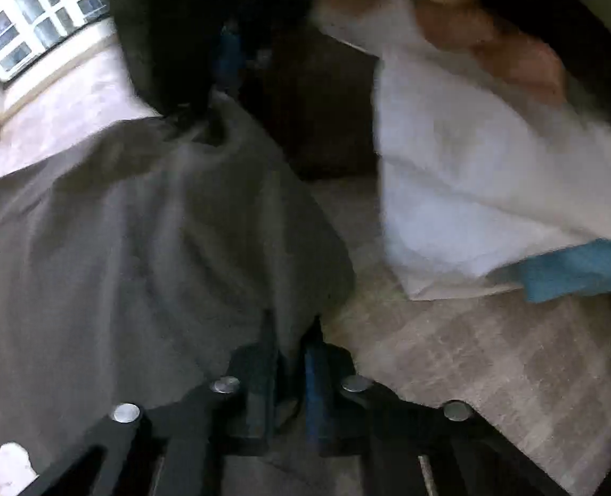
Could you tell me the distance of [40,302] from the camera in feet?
0.423

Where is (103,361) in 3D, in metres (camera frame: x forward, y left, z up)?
(0.115, 0.086, -0.050)

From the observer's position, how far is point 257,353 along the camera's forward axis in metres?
0.097

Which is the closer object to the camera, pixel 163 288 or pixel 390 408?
pixel 390 408

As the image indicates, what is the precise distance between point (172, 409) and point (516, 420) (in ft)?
0.455

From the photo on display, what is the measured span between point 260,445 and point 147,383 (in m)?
0.068

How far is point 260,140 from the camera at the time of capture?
0.144 m

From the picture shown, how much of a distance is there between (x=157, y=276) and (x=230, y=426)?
8.1cm

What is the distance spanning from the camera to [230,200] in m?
0.138

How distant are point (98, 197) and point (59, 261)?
4.3 cm

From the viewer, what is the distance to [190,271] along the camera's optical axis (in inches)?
5.01

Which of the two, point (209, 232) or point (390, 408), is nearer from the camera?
point (390, 408)

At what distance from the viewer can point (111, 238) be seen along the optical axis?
0.465 ft

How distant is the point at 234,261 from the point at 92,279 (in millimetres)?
75

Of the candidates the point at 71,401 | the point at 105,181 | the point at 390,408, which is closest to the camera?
the point at 390,408

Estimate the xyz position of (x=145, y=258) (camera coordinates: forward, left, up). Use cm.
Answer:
(13.5, 7.2, -0.6)

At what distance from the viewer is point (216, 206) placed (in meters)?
0.136

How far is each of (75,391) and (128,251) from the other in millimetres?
72

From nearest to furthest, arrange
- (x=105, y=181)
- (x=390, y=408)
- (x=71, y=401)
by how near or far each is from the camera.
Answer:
(x=390, y=408), (x=71, y=401), (x=105, y=181)

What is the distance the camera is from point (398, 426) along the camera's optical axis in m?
0.065

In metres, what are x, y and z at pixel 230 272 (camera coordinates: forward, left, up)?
(0.127, 0.029, -0.010)

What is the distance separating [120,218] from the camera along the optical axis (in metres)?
0.146

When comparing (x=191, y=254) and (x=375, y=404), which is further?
(x=191, y=254)
